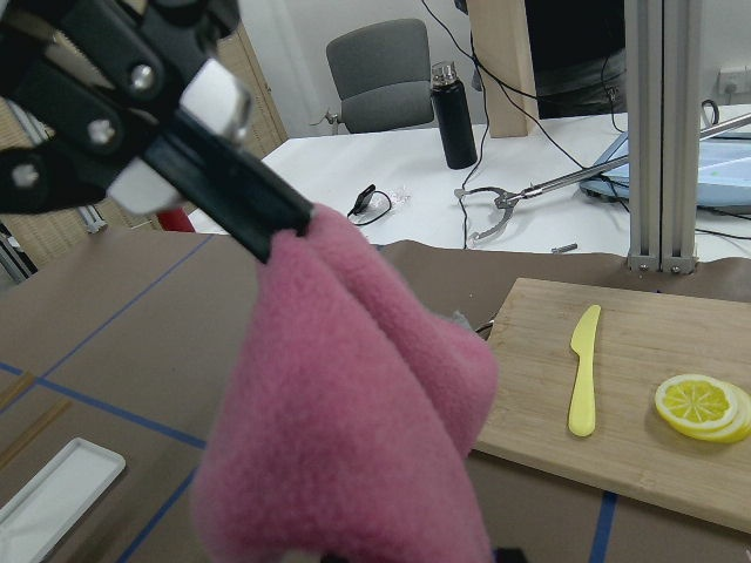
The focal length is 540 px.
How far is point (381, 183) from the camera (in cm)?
130.5
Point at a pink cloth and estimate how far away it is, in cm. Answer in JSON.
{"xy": [358, 399], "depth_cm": 12.3}
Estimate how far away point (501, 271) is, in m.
0.72
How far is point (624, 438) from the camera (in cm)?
45.7
